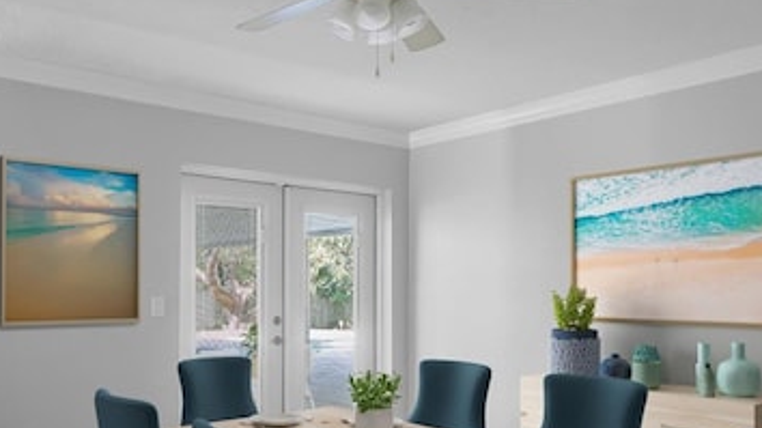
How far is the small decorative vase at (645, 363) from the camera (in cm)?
391.8
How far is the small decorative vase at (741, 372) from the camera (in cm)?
357.8
